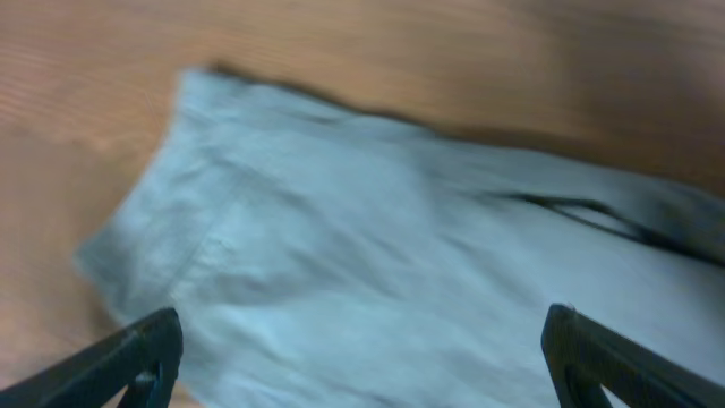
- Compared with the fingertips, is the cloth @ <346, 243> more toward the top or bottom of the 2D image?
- The cloth @ <346, 243> is nearer the top of the 2D image than the fingertips.
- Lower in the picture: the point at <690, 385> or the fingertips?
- In the picture, the point at <690, 385> appears lower than the fingertips.
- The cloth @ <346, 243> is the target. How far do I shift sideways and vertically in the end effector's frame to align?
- The alignment correction needed for the cloth @ <346, 243> in the gripper frame is 0.5 inches to the left and 3.4 inches down.
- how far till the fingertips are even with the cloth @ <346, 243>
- 7.6 inches or so.
